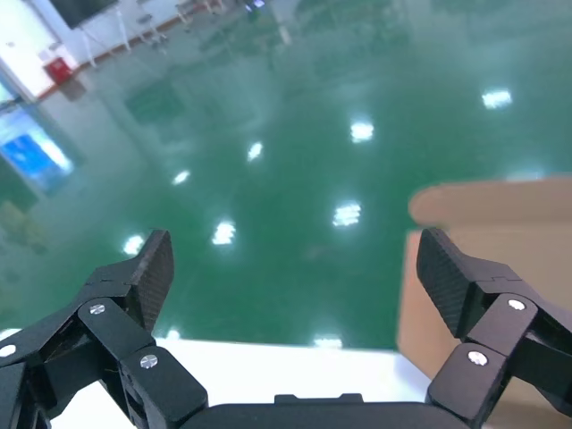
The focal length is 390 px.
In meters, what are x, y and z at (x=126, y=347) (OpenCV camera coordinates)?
(-0.035, 0.030, 0.085)

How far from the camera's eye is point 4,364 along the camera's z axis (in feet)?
0.27

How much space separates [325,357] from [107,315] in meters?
0.42

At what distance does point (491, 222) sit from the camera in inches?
19.80

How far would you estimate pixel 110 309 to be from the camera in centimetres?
9.8

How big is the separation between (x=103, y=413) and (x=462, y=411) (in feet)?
2.07

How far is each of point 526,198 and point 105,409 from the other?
2.106 ft

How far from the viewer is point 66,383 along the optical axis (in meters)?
0.09

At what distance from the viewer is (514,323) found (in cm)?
9.3

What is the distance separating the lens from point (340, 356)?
1.552ft

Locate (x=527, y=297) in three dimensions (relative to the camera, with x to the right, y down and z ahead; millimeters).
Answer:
(64, 22, 105)

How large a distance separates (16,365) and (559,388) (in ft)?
0.41

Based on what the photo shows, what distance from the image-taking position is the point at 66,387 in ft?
0.31

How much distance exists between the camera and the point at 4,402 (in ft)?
0.23

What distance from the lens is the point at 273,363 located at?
0.50 m

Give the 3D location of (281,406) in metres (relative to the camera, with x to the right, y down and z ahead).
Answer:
(-0.001, 0.033, 0.067)
